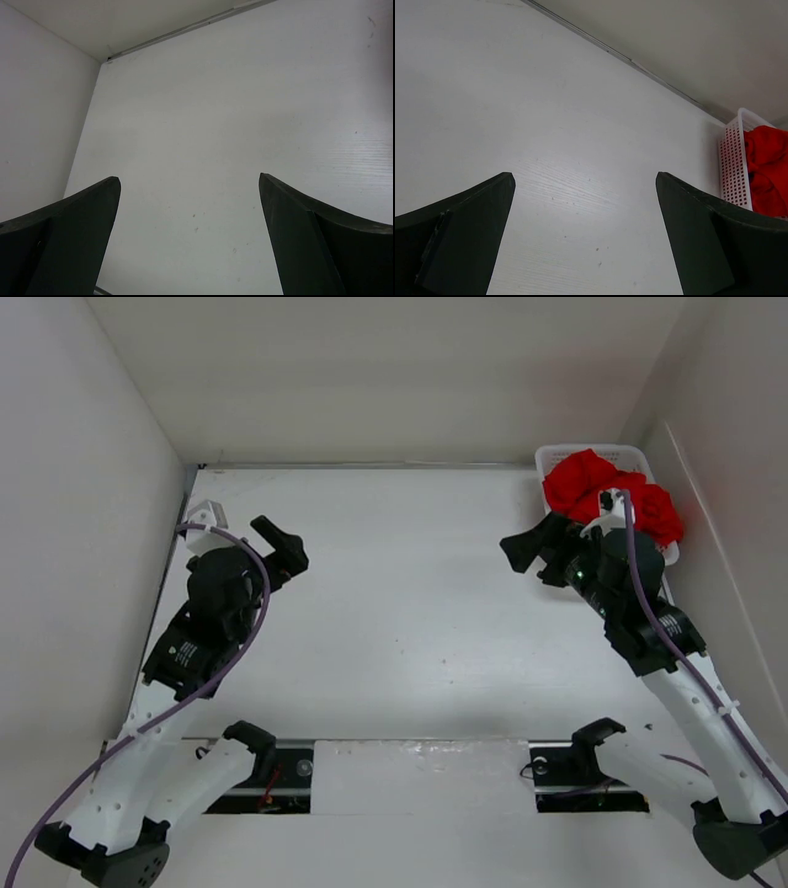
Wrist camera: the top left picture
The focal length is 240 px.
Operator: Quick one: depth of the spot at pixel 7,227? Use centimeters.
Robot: Looks like 7.4 cm.
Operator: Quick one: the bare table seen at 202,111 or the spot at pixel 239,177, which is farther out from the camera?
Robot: The bare table seen at 202,111 is the farther one.
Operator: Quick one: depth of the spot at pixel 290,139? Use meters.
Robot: Roughly 0.430 m from the viewpoint.
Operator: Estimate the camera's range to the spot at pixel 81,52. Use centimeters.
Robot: Roughly 92.4 cm from the viewpoint.
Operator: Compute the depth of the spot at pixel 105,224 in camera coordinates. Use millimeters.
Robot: 125 mm from the camera.
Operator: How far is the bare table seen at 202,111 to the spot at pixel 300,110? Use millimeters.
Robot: approx 217 mm
